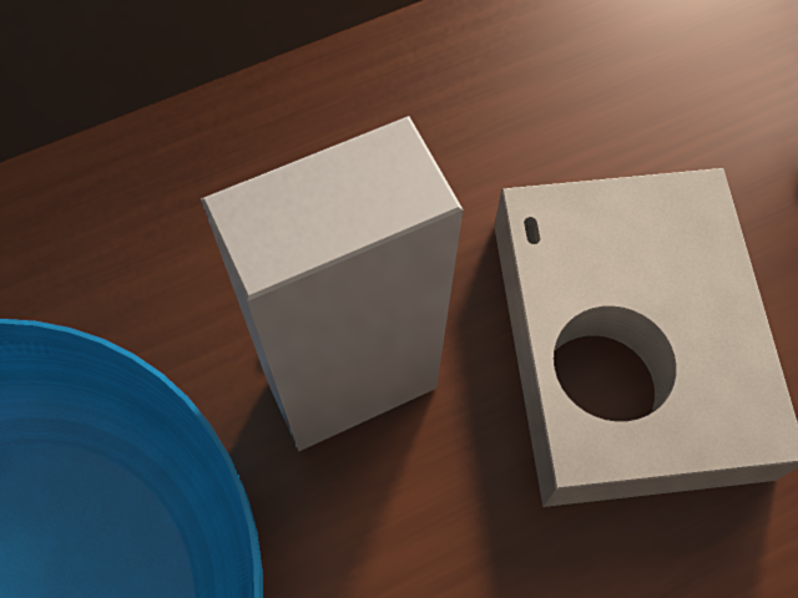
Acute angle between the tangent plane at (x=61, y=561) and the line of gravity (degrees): 90
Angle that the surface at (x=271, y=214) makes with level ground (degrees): 0
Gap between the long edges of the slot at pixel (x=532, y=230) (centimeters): 0.5
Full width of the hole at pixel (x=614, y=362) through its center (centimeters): 4.0
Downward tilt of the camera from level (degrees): 66
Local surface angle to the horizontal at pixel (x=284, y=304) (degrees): 90
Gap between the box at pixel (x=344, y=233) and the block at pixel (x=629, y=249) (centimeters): 3.0
